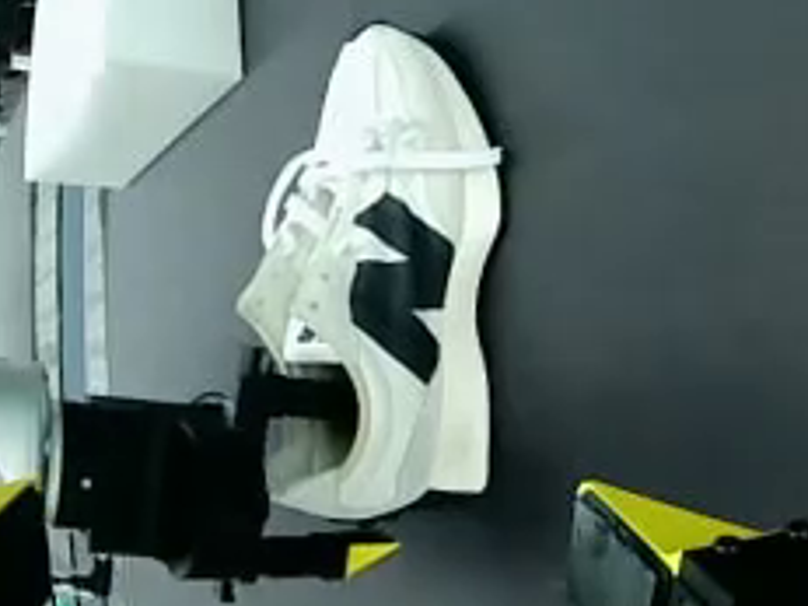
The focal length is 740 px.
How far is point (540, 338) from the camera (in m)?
0.373
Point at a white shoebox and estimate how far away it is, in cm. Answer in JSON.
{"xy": [138, 33], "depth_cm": 64.1}
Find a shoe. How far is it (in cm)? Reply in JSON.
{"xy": [379, 225], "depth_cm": 38.6}
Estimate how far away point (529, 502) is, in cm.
36.9
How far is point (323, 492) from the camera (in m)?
0.372
